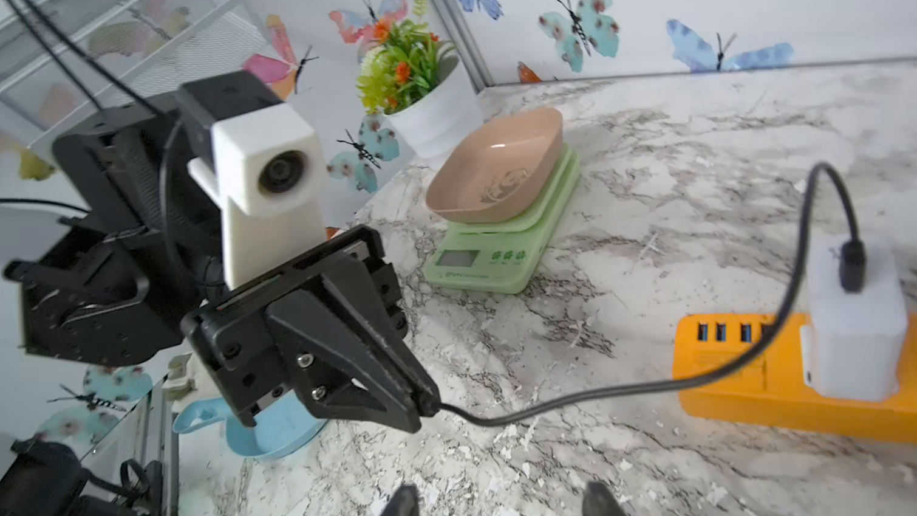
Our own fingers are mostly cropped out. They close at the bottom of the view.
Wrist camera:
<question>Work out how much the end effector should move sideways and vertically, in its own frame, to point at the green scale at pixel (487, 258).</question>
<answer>left 0.4 centimeters; down 7.6 centimeters</answer>
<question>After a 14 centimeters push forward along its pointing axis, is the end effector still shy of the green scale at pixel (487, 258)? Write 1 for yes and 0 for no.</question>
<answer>1</answer>
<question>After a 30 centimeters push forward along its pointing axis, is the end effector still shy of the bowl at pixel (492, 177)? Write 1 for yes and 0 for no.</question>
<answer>1</answer>
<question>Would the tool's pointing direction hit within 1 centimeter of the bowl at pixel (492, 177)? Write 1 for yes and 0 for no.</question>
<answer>0</answer>
